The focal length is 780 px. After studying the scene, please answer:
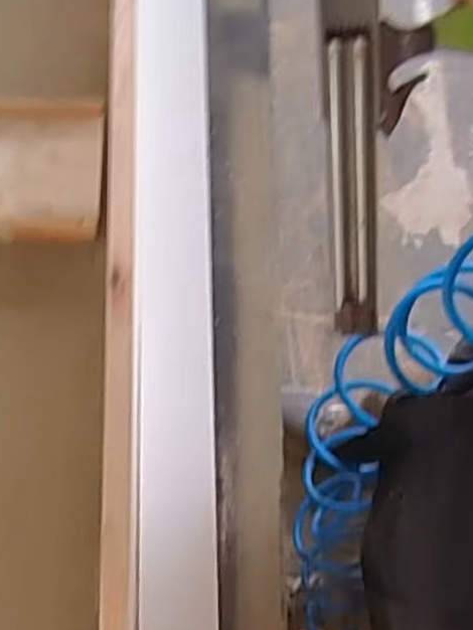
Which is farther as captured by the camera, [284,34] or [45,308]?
[284,34]

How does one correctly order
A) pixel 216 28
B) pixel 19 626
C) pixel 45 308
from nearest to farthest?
pixel 19 626 < pixel 45 308 < pixel 216 28

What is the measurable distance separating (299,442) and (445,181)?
2.038 ft

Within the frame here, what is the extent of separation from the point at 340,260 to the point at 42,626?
13.25 inches

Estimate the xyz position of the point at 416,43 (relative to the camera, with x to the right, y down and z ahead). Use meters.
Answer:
(0.107, -0.162, 0.486)

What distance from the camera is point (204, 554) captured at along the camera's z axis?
1.782ft

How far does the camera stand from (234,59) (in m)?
0.68

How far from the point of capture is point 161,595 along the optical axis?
1.712 ft

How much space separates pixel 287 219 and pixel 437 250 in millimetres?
297

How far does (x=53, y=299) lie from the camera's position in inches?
23.94

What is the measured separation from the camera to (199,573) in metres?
0.54

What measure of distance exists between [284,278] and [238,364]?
88.3 centimetres

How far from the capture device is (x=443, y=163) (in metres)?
1.62

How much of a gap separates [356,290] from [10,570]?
0.32 m

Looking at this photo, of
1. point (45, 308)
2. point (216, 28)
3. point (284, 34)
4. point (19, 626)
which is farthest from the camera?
point (284, 34)

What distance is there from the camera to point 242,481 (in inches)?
22.67

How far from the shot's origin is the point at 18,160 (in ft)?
2.07

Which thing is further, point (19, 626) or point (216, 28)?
point (216, 28)

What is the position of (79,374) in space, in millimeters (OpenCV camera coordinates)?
(-125, 48, 608)

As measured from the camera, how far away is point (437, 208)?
154.3cm

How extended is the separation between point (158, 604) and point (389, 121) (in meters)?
0.35

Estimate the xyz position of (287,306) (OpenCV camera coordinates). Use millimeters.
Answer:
(92, -14, 1463)
